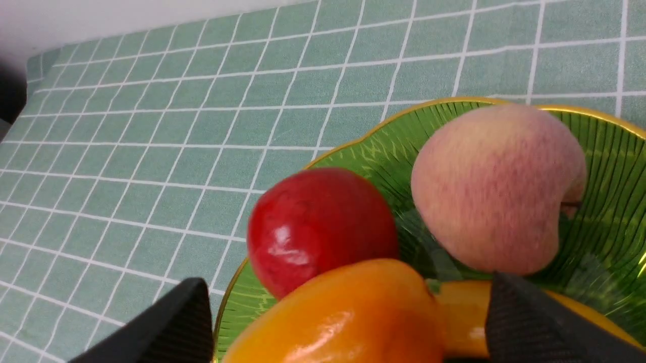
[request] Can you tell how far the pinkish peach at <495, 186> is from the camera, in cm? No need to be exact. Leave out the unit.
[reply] 20
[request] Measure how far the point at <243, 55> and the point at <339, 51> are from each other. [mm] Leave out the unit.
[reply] 114
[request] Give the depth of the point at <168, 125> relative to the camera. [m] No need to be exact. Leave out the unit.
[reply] 0.46
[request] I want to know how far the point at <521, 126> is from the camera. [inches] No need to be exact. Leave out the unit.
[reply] 8
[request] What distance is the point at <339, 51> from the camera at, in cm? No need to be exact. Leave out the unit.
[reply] 41
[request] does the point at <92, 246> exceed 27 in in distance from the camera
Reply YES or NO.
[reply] NO
